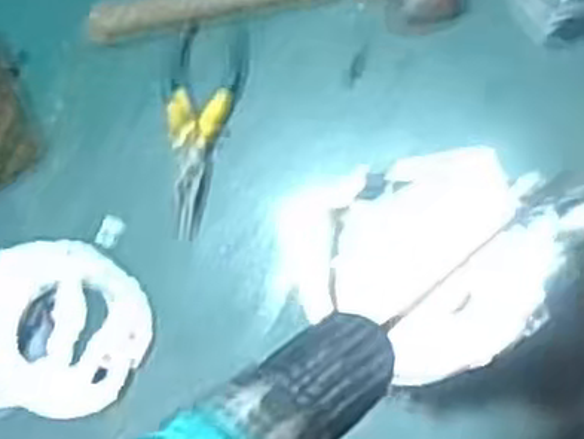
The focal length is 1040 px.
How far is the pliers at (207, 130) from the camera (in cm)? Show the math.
Edge pixels: (234, 25), (185, 239)
True span parallel to the image plane ≈ 16.4 cm
Apparent span = sqrt((234 - 185)^2 + (239 - 25)^2) = 220 px
Depth = focal length * true span / apparent span = 1040 * 16.4 / 220 = 77.5 cm
